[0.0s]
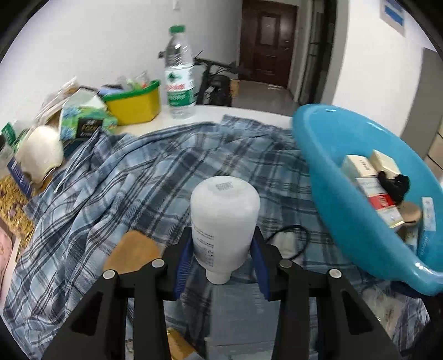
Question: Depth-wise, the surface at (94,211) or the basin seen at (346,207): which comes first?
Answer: the basin seen at (346,207)

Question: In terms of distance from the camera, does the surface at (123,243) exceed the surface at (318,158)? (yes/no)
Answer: yes

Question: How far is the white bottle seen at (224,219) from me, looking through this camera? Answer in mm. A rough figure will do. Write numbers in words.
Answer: eighty-one millimetres

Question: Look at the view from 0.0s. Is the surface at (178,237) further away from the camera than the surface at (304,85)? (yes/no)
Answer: no

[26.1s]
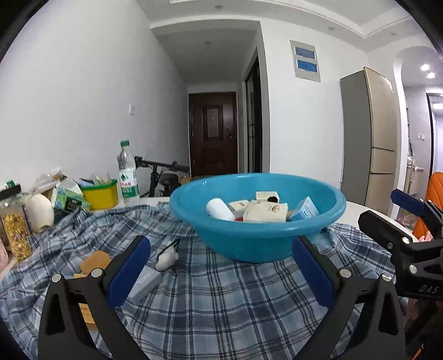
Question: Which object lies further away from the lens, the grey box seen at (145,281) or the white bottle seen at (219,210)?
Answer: the white bottle

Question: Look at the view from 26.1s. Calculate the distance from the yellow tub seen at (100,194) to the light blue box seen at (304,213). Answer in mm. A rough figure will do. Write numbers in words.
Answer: five hundred eighty-one millimetres

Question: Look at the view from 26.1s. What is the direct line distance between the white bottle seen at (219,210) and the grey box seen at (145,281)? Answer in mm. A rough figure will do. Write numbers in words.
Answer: one hundred eighty-four millimetres

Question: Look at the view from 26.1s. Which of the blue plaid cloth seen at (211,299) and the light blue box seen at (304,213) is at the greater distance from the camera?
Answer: the light blue box

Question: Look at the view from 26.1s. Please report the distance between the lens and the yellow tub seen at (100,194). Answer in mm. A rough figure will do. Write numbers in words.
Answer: four hundred sixty-four millimetres

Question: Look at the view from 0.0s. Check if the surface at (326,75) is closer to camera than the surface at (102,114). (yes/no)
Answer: no

